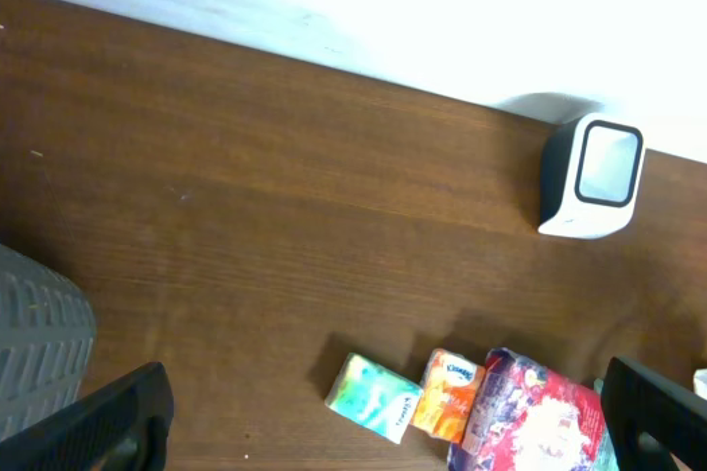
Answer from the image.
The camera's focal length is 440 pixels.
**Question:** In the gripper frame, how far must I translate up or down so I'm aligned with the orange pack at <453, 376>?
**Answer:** 240 mm down

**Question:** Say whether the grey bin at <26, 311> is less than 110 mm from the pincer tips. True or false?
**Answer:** false

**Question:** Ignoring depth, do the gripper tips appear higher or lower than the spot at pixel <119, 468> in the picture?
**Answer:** higher

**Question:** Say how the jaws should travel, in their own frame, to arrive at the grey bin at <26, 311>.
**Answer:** 188 mm left, 64 mm down, 111 mm forward

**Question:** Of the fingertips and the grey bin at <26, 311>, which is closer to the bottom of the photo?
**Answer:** the fingertips

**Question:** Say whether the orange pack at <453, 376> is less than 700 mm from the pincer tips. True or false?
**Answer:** true

